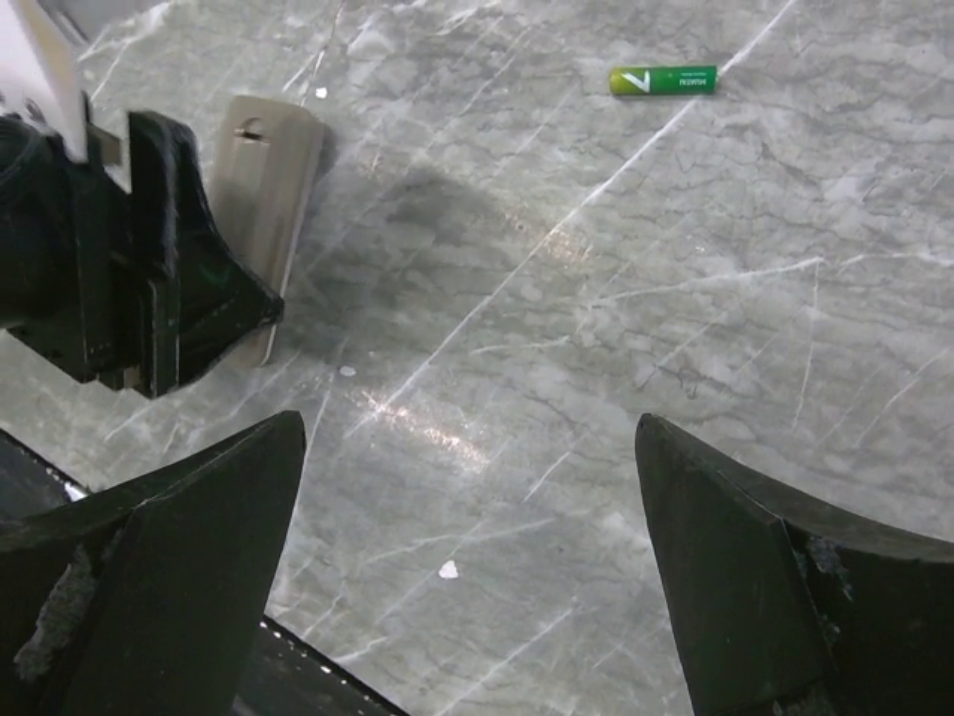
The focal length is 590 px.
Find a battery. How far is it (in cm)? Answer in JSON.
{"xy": [628, 81], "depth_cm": 24.8}
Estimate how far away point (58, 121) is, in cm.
17.1
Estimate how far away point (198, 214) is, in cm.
21.3
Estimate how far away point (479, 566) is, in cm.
26.9
